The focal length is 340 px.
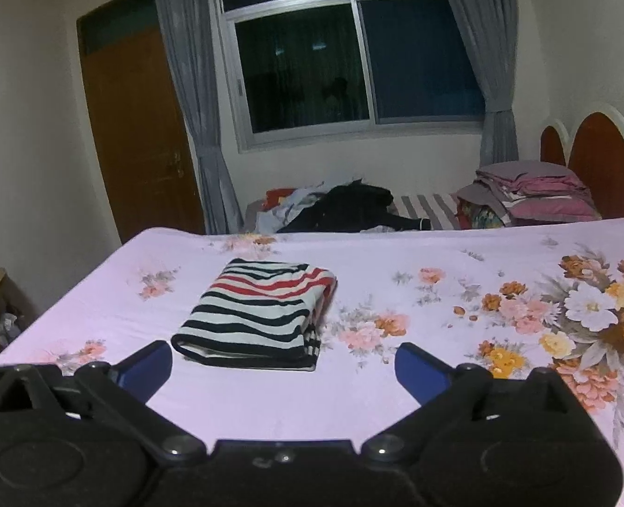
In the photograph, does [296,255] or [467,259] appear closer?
[467,259]

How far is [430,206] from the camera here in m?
1.893

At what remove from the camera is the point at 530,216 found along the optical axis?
1119mm

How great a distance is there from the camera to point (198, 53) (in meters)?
1.833

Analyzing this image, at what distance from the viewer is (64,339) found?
0.561 m

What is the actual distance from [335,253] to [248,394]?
0.435 m

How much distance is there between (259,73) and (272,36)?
271mm

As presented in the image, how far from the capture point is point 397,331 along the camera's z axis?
527 mm

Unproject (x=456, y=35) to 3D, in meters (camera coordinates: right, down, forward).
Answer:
(0.944, -1.376, 1.754)

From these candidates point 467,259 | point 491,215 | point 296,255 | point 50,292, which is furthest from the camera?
point 50,292

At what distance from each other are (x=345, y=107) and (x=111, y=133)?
1719 mm

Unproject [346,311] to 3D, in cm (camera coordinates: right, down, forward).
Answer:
(6.0, 9.9, 58.5)

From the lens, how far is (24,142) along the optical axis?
1.657 metres

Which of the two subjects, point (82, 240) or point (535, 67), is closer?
point (535, 67)

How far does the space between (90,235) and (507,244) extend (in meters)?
2.711

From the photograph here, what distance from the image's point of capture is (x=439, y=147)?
6.630ft

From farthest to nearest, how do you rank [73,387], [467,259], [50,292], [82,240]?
[82,240]
[50,292]
[467,259]
[73,387]

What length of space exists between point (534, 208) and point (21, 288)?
9.124 feet

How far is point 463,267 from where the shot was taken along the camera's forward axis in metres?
0.676

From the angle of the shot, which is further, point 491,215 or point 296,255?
point 491,215

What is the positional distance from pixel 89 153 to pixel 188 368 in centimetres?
256.6

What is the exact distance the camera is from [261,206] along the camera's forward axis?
2086mm

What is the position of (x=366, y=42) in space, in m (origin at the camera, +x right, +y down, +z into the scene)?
(0.362, -1.326, 1.886)
